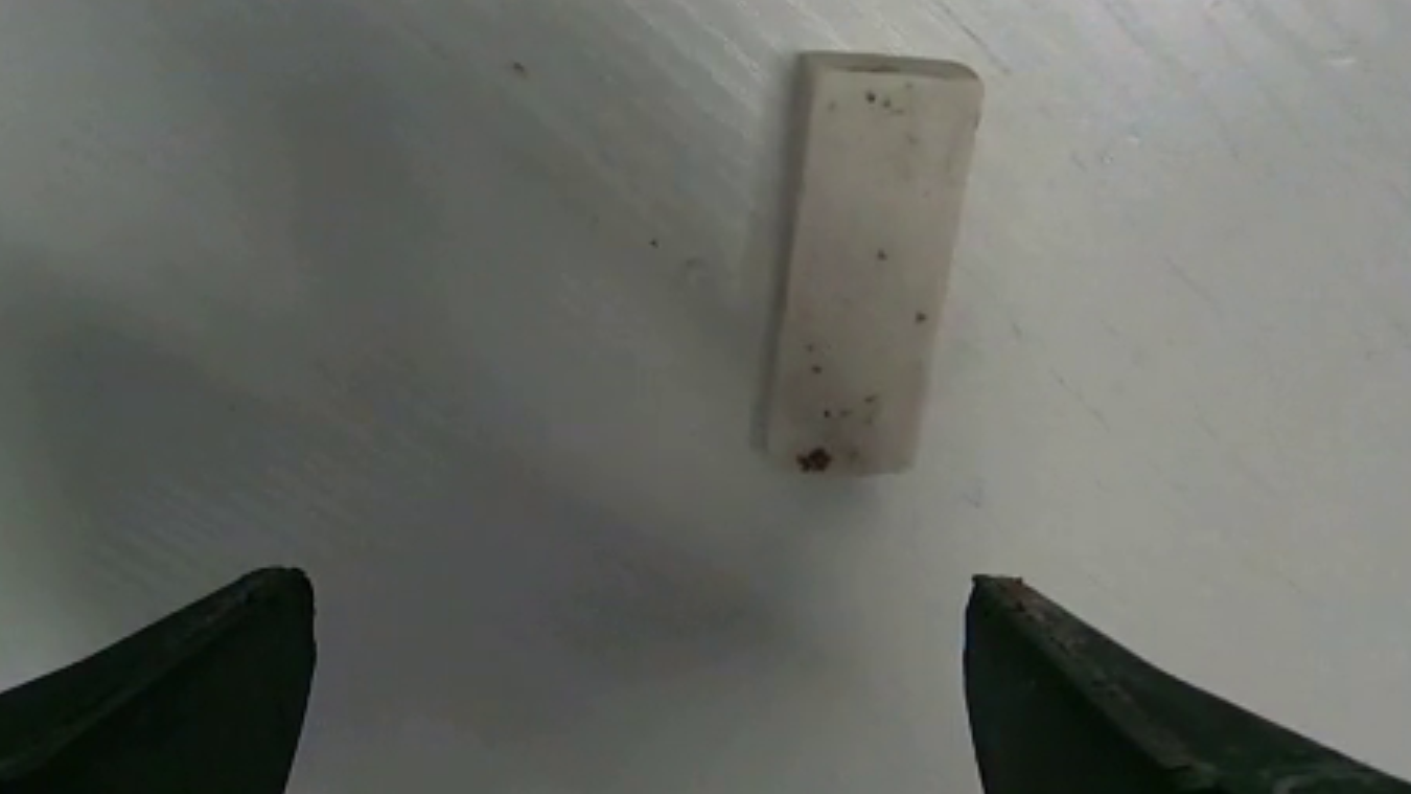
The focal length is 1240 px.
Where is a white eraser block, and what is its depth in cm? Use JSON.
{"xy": [892, 120], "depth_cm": 14.4}
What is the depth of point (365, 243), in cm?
16.2
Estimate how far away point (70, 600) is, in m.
0.189
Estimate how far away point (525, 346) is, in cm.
17.0
